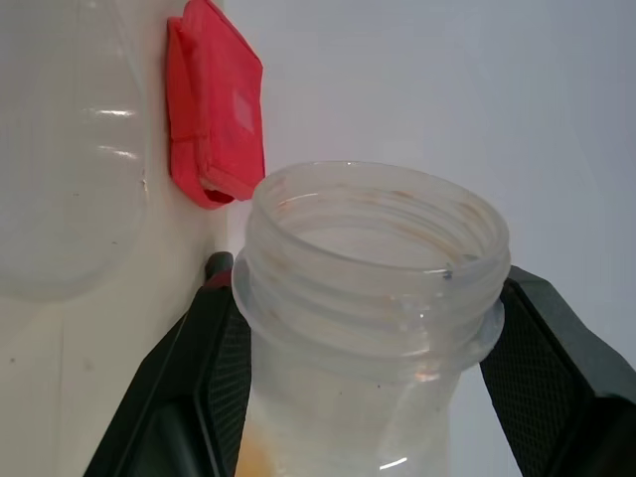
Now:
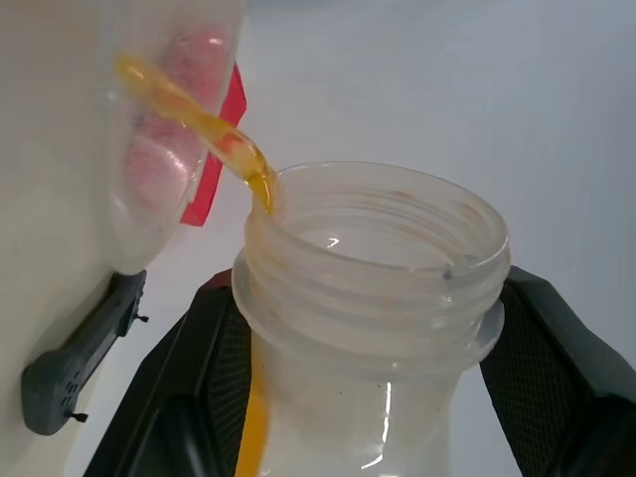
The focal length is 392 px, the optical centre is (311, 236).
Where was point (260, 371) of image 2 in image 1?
moved
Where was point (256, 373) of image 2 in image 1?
moved
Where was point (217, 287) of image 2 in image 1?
on the gripper
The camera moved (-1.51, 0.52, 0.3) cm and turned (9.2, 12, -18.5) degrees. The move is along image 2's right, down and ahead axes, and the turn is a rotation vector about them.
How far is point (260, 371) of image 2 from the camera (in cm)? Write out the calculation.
Same point in image 1: it moved, so can't triangulate
Depth ≈ 7.6 cm
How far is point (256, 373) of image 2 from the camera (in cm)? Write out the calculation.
Same point in image 1: it moved, so can't triangulate
Depth ≈ 7.7 cm
